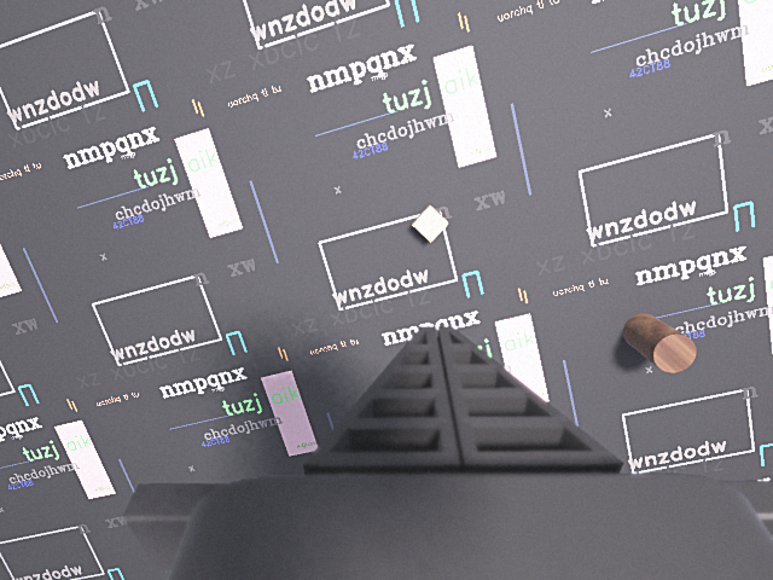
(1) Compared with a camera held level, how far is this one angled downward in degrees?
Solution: 76
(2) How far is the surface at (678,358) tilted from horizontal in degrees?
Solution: 0
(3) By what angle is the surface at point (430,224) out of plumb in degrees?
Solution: 90
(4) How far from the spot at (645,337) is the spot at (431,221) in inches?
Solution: 6.7
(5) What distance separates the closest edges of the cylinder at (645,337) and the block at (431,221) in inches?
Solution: 6.2
